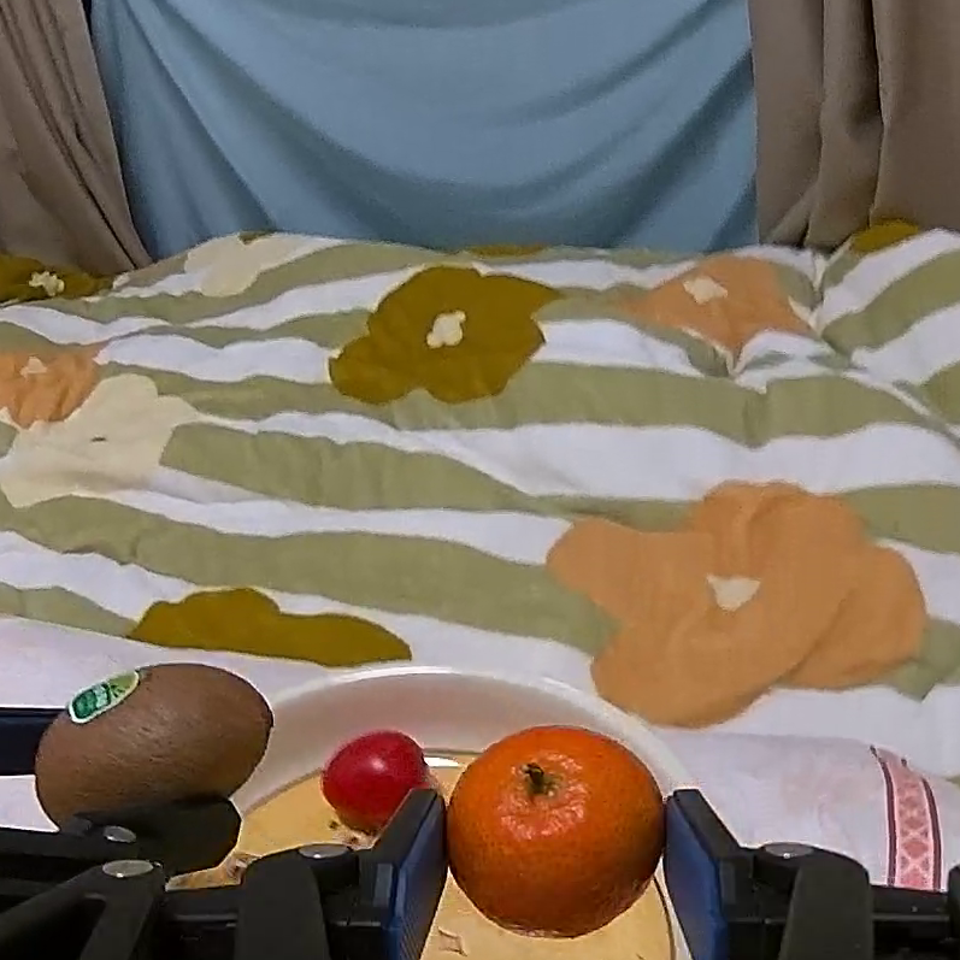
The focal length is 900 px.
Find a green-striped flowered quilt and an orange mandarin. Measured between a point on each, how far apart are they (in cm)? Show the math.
Green-striped flowered quilt: pixel (535, 435), depth ≈ 79.1 cm
Orange mandarin: pixel (554, 826), depth ≈ 12.4 cm
Difference in the image plane ≈ 17.9 cm
Depth difference = 79.1 - 12.4 = 66.7 cm
Distance = sqrt(difference in the image plane^2 + depth difference^2) = sqrt(17.9^2 + 66.7^2) = 69.1 cm
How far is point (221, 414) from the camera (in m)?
0.895
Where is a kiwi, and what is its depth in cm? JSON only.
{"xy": [153, 742], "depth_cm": 19.5}
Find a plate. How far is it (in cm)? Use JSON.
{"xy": [342, 700], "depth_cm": 30.5}
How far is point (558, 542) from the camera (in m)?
0.698
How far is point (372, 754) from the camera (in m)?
0.285
